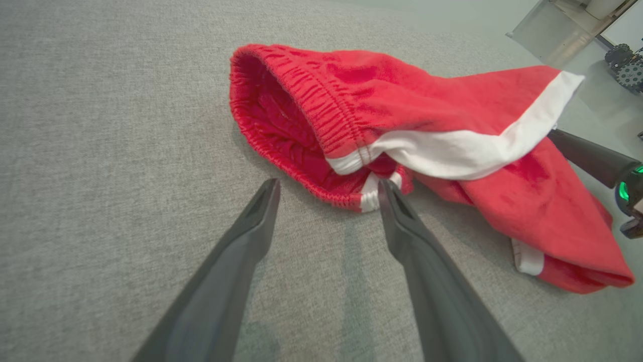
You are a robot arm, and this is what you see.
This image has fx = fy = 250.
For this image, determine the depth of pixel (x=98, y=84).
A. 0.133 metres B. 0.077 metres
A
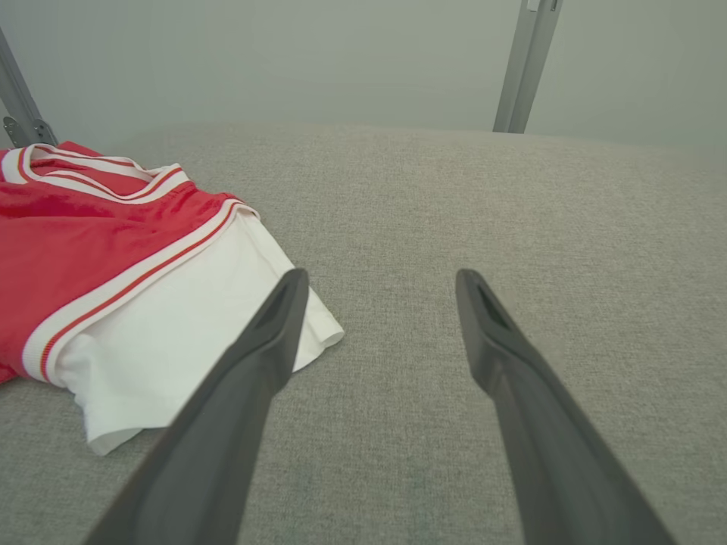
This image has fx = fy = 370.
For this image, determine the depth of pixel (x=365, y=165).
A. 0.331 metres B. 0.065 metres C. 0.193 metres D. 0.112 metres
A
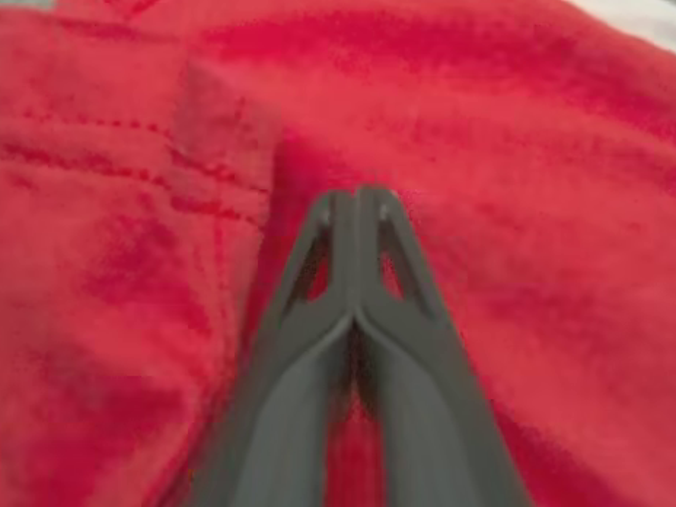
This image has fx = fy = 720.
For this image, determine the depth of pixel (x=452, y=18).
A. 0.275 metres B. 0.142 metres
B
